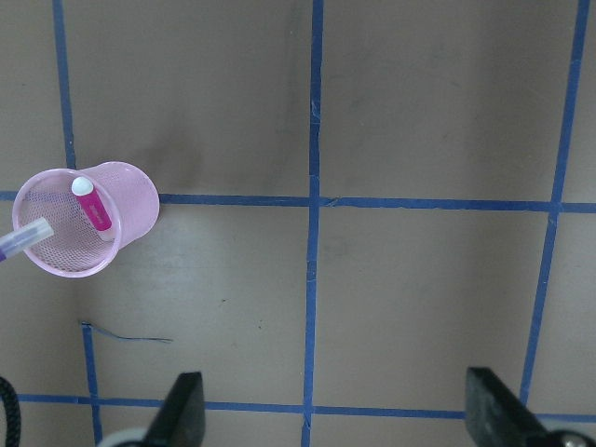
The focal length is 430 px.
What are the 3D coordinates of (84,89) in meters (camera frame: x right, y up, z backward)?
(-0.213, 0.127, -0.417)

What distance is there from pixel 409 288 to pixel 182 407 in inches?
14.37

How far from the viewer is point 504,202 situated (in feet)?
1.412

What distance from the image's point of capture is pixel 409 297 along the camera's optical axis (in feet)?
1.501

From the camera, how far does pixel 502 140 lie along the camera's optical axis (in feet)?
1.367

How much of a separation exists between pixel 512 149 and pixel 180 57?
0.332m

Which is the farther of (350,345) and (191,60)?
(350,345)

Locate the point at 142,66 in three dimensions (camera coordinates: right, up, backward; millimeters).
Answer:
(-155, 147, -411)

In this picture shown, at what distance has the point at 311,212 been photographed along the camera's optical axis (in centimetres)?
43.9

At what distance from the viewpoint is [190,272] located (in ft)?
1.503

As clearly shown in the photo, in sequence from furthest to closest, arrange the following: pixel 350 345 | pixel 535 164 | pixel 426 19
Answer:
pixel 350 345 > pixel 535 164 > pixel 426 19

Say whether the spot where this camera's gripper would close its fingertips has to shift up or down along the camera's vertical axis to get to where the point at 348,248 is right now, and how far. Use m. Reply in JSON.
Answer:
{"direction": "up", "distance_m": 0.031}

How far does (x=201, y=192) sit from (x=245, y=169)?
0.051 meters

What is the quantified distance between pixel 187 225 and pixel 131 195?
7.6cm

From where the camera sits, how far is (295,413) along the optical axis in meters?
0.494

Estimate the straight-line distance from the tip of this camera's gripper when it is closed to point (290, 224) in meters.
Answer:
0.290

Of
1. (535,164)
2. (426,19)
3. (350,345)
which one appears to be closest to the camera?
(426,19)

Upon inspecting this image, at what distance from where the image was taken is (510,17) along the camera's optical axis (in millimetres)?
391

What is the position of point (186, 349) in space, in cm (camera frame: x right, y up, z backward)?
(-13.0, -14.4, -47.9)

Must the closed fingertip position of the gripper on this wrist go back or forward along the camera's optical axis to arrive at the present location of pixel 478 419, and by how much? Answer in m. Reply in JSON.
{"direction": "back", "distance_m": 0.024}

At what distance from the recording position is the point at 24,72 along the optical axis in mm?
415

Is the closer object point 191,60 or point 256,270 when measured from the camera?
point 191,60

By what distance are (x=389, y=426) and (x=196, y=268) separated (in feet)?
0.934

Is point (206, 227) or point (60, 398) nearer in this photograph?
point (206, 227)

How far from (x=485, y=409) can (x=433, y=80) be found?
0.342 meters

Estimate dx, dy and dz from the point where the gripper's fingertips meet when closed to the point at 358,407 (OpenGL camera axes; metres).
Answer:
(0.052, -0.153, -0.330)

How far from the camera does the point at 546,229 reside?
0.435m
